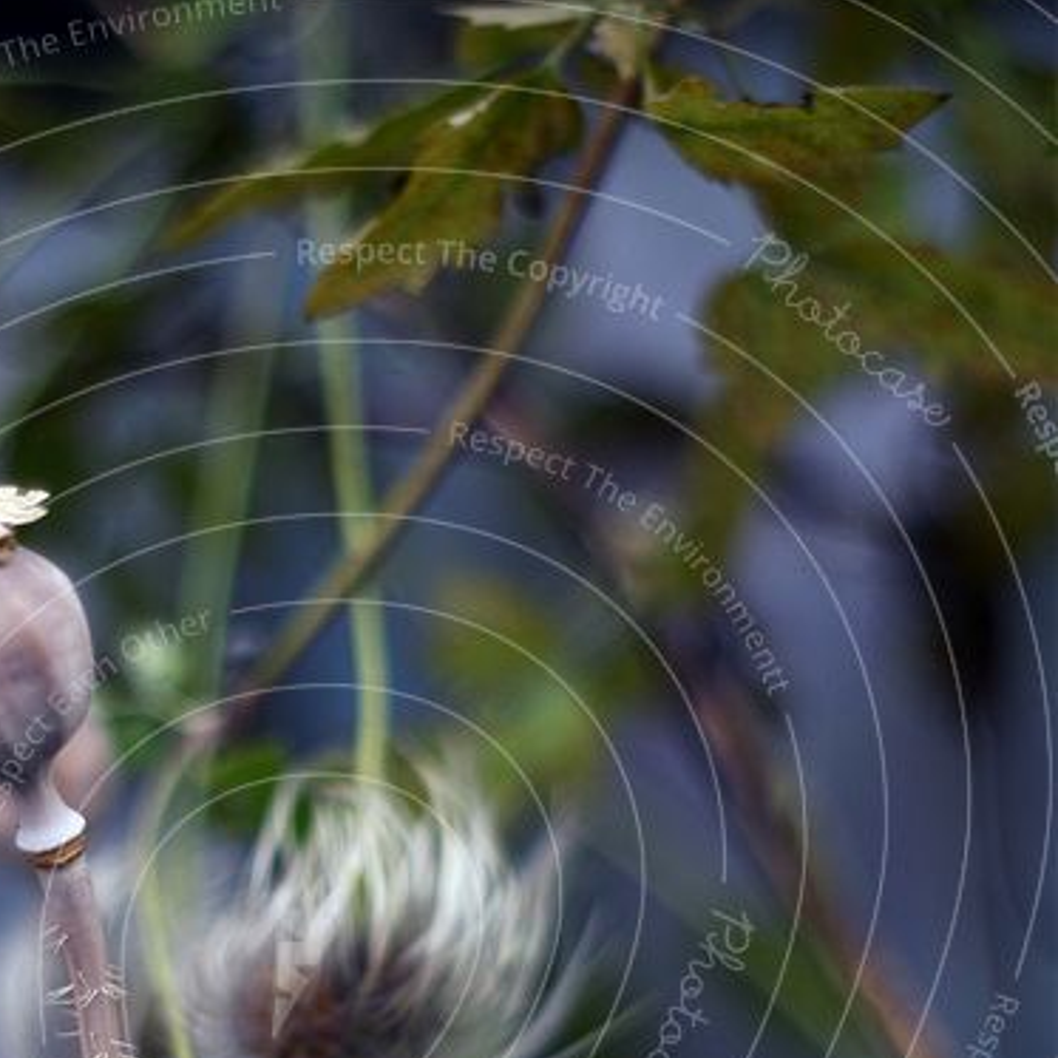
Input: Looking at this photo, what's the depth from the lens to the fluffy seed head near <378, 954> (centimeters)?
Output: 49.2 cm
